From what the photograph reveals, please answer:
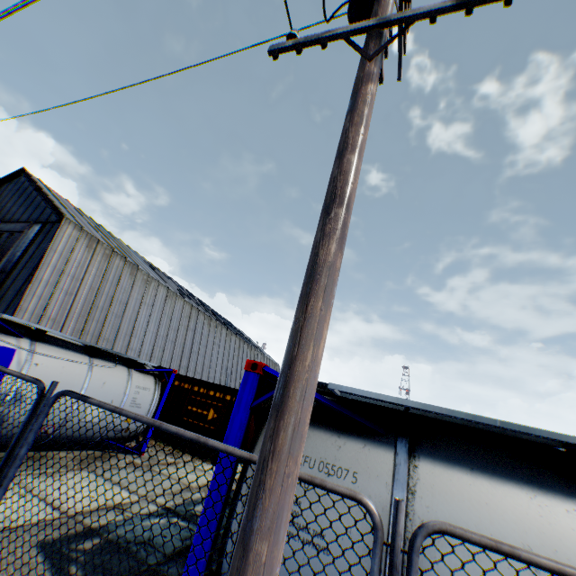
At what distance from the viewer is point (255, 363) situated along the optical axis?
137 inches

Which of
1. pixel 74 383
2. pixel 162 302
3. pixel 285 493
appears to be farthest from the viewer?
pixel 162 302

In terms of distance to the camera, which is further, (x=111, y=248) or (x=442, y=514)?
(x=111, y=248)

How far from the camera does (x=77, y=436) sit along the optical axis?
8.31 m

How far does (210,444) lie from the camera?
2469mm

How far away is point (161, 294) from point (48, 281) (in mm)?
10740

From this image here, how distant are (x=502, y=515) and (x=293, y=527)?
70.1 inches

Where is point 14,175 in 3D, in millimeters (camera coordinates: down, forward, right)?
(-11012, 28078, -26630)

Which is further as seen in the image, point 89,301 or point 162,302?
point 162,302

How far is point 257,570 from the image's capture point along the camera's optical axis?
1186 millimetres

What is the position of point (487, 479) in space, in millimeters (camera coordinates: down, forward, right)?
(1724, 2596, 1797)

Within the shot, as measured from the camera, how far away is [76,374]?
26.1 ft

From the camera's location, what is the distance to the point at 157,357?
2798cm

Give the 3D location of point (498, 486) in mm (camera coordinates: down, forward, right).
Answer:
(1746, 2533, 1848)

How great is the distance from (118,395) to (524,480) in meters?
10.1

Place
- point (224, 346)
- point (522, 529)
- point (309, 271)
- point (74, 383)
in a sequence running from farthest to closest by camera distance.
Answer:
point (224, 346) > point (74, 383) > point (522, 529) > point (309, 271)

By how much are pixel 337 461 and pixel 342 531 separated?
21.4 inches

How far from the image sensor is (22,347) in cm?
683

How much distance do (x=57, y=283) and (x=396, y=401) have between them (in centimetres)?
2408

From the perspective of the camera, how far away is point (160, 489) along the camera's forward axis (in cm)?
753

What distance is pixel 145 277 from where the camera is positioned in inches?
1091

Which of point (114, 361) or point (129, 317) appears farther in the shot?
point (129, 317)

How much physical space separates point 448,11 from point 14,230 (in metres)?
30.6
